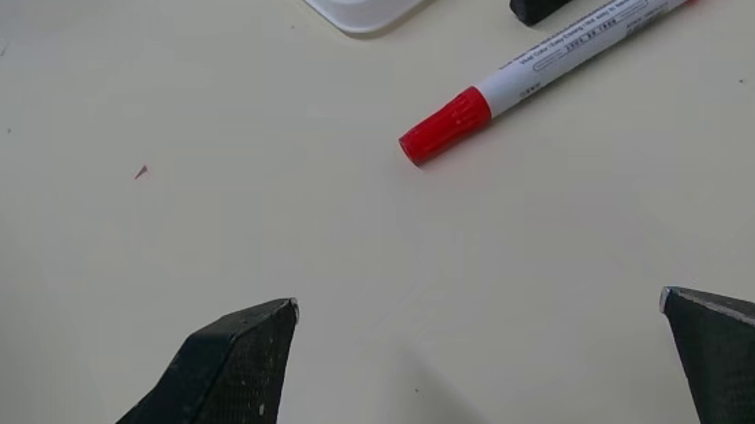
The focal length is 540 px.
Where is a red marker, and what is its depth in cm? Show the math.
Pixel: (559, 59)
Opposite edges: (544, 39), (565, 74)
Size in the image = √((565 − 544)² + (74 − 39)²) = 41 px
True size ≈ 1.5 cm
Depth = focal length × true size ÷ size in the image = 540 × 1.5 ÷ 41 = 19.8 cm
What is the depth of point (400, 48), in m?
0.232
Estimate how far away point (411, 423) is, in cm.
15.4
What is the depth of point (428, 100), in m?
0.215
